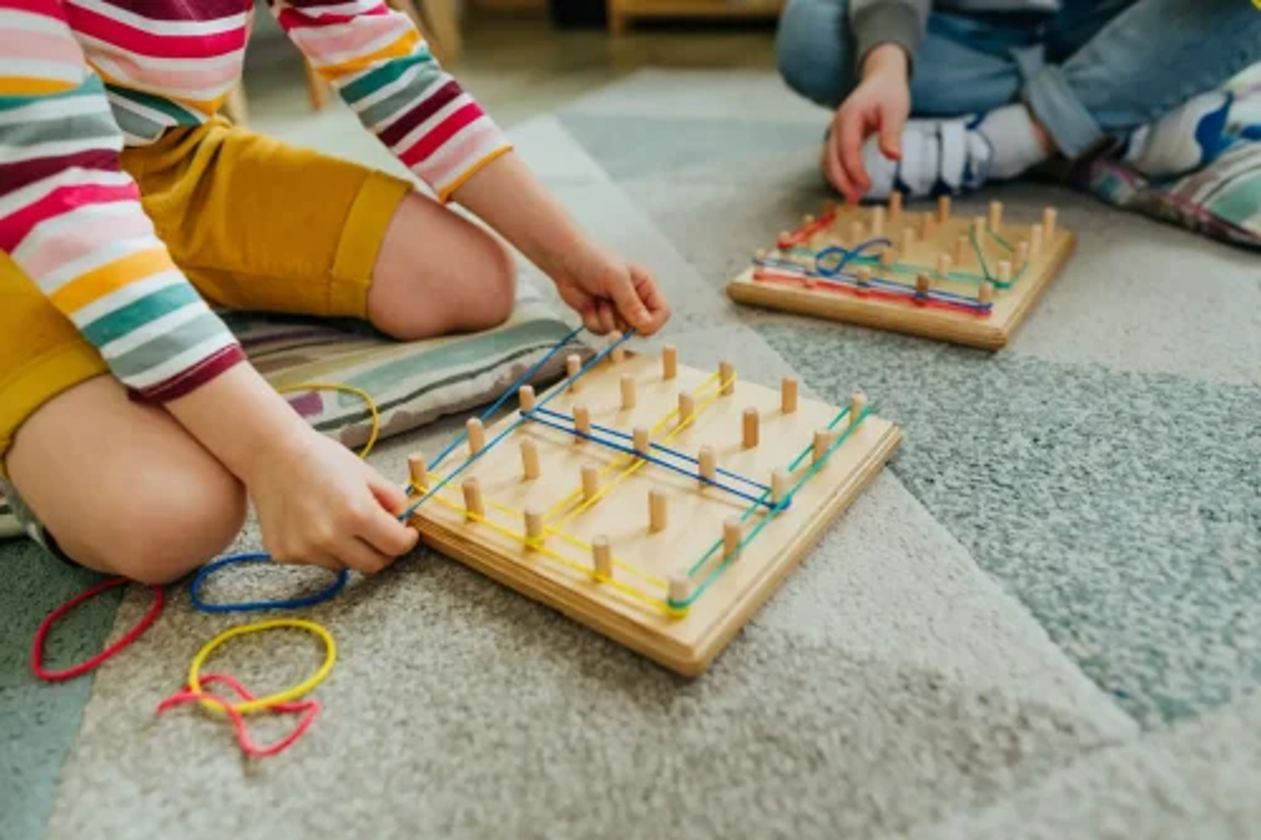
(1) How do the geoboard grid of pegs @ x=631, y=460 and the elastic loop @ x=258, y=604 compare in size? Which is bigger?
Solution: The geoboard grid of pegs
